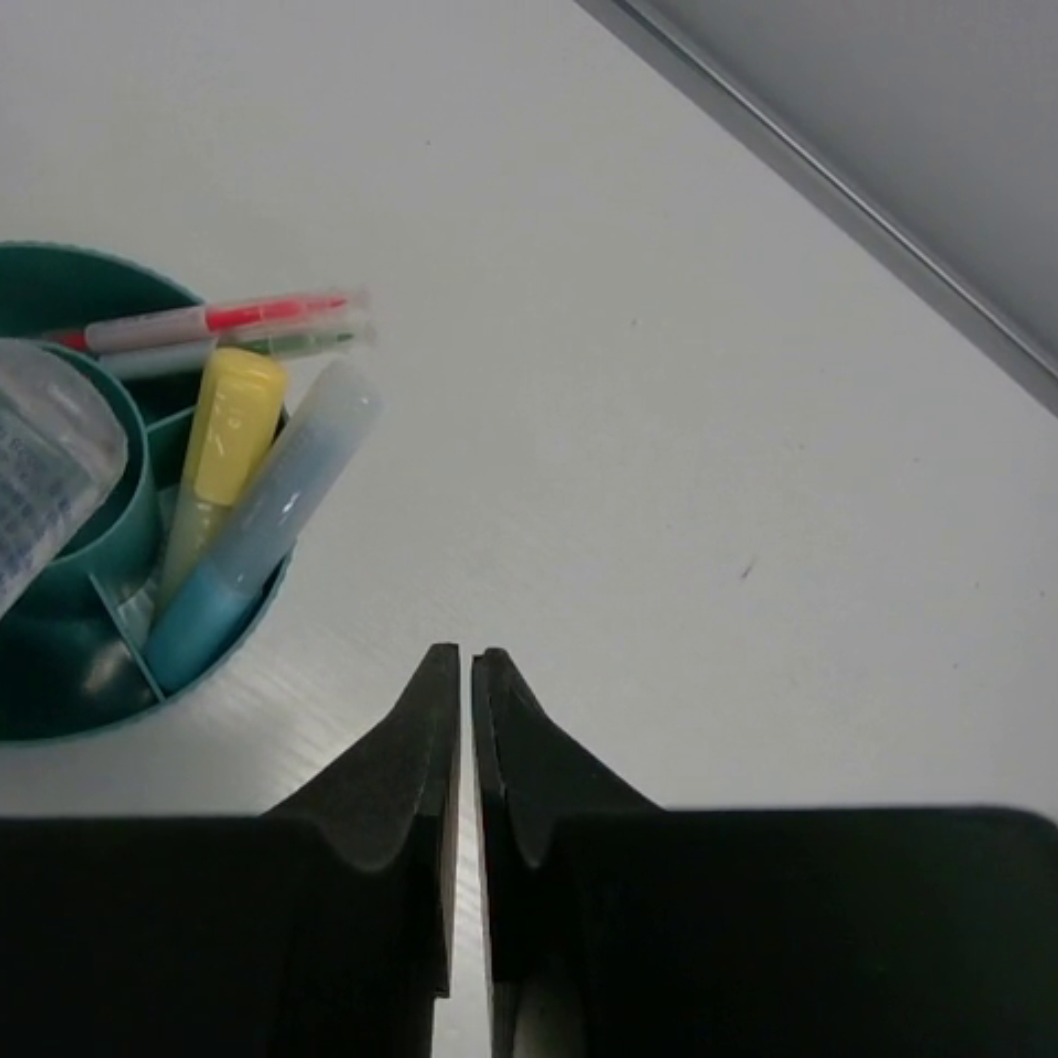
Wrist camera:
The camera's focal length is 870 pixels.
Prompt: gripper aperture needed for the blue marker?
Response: ~20 mm.

